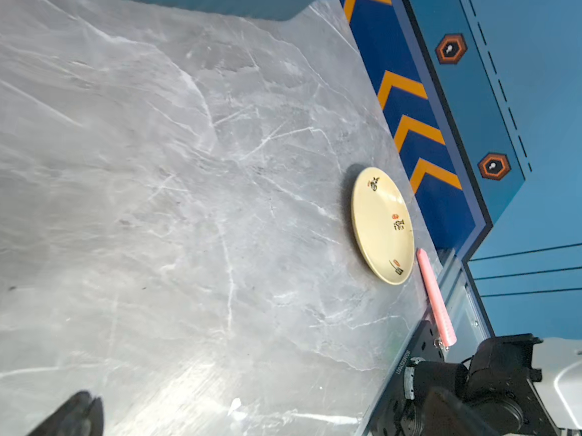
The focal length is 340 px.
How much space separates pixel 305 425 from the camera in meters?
0.309

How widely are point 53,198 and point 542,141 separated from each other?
0.653 metres

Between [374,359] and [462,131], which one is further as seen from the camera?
[462,131]

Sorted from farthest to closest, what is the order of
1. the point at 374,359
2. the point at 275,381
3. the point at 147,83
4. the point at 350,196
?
the point at 350,196, the point at 374,359, the point at 275,381, the point at 147,83

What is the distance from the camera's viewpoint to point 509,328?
67.9 cm

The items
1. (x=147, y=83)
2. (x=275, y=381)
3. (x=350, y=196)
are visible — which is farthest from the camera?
(x=350, y=196)

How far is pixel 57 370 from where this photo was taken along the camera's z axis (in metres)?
0.182

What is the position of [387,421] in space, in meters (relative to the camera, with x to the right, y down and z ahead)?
(0.106, 0.215, 0.389)

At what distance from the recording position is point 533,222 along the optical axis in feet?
1.969

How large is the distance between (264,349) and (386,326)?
21.4 centimetres

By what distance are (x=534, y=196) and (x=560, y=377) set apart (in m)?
0.350

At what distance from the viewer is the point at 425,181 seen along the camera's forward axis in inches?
26.54

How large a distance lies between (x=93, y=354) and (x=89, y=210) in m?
0.086

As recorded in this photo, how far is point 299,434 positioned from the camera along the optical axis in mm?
302

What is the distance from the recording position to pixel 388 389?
41.5 centimetres

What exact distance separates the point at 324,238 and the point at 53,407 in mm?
285

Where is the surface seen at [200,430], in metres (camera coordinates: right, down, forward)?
(-0.066, 0.143, 0.236)

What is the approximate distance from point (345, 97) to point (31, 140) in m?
0.409

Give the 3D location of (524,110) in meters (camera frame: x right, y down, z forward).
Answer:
(0.359, -0.156, 0.556)

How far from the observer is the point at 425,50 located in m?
0.600

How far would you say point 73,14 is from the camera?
23.4 centimetres

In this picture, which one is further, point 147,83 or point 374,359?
point 374,359

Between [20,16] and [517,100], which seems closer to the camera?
[20,16]
